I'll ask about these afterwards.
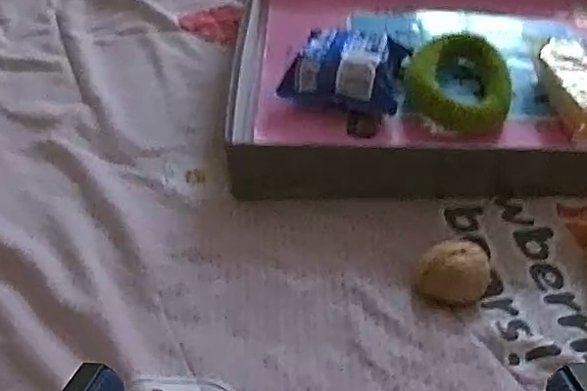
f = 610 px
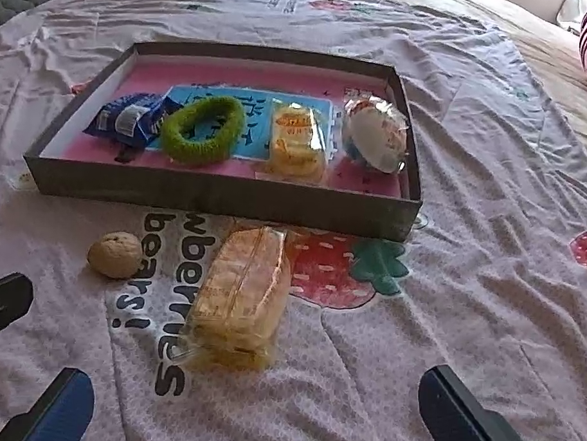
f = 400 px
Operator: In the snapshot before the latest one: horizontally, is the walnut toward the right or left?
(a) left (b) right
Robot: (b) right
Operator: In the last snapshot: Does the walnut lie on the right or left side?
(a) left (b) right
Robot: (a) left
